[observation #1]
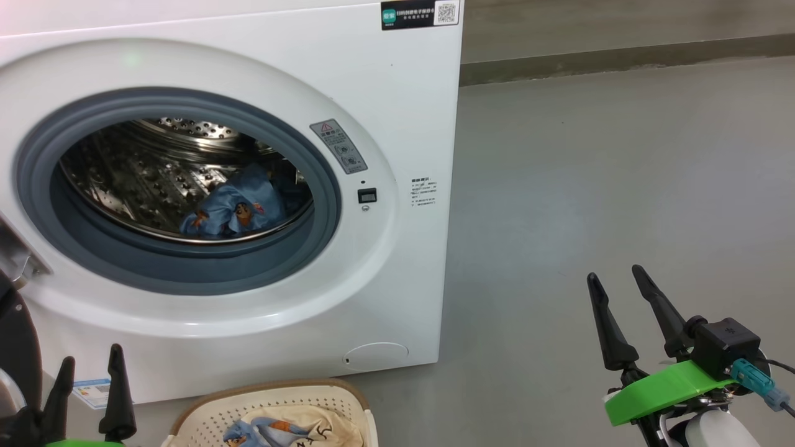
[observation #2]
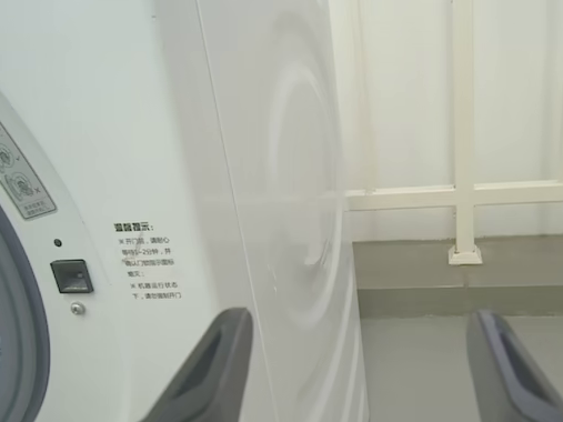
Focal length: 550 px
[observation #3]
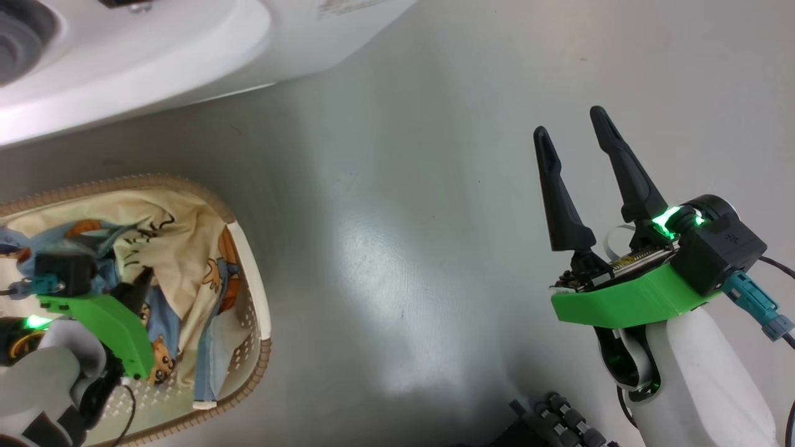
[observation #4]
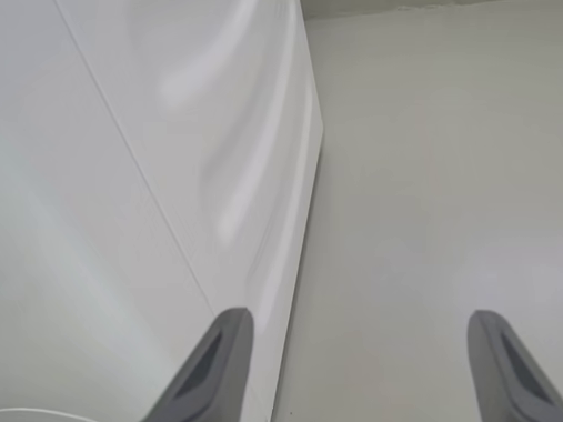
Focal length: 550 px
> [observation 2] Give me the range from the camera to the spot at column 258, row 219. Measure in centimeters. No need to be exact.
Roughly 36 cm.
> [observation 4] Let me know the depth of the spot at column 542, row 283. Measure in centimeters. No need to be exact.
It's roughly 43 cm from the lens.
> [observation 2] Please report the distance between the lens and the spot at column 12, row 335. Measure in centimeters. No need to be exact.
About 36 cm from the camera.
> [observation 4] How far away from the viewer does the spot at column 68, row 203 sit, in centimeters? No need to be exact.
About 19 cm.
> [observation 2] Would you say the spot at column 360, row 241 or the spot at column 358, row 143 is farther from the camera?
It would be the spot at column 360, row 241.
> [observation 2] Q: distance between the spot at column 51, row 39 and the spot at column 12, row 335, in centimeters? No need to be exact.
I get 20 cm.
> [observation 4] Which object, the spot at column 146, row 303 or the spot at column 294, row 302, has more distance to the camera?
The spot at column 294, row 302 sits farther back.
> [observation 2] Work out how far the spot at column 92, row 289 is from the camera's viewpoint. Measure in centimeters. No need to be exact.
33 cm or so.
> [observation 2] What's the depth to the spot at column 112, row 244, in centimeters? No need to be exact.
About 30 cm from the camera.
